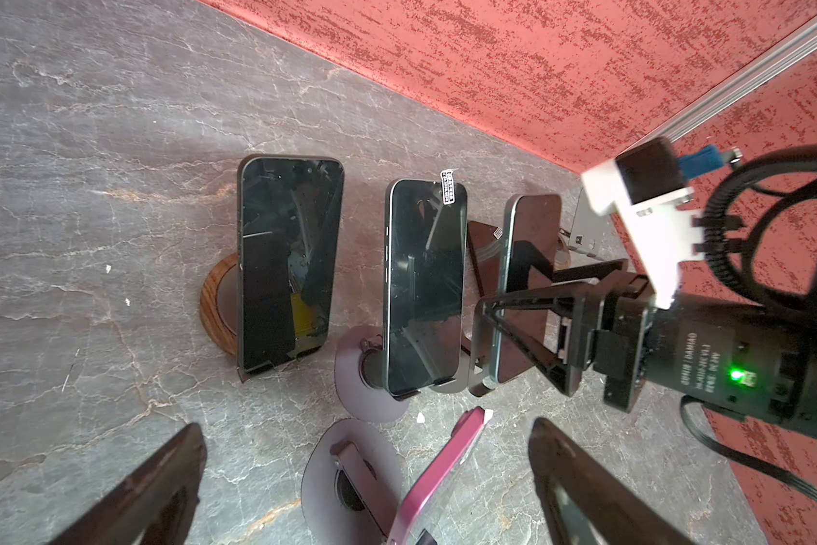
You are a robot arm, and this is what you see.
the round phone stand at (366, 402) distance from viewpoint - 295 mm
